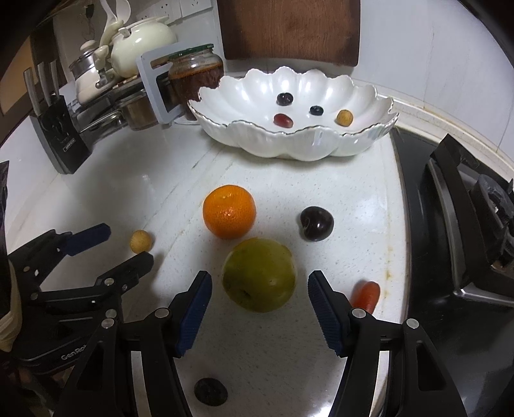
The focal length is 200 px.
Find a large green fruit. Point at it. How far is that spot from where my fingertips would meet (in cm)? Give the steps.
Where the fingertips would meet: pixel (261, 275), depth ≈ 12.9 cm
Large green fruit: pixel (259, 272), depth ≈ 10.7 cm
Ahead = object depth - fingertip depth = 10.7 - 12.9 = -2.2 cm
Right of the fingertips ≈ -0.1 cm
Down from the fingertips ≈ -0.8 cm
Total distance = sqrt(ahead^2 + right^2 + down^2) = sqrt((-2.2)^2 + (-0.1)^2 + (-0.8)^2) = 2.3 cm
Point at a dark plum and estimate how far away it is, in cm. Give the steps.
Location: (316, 220)
Opposite edges: (313, 206), (321, 240)
Size in the image = sqrt((321 - 313)^2 + (240 - 206)^2) = 35 px
Real size ≈ 2.8 cm
Depth = focal length * real size / size in the image = 200 * 2.8 / 35 = 16.0 cm
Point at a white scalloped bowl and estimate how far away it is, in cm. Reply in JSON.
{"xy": [236, 112], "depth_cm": 29.5}
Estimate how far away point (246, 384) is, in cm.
10.1
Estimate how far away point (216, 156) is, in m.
0.251
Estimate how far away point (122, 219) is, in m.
0.204
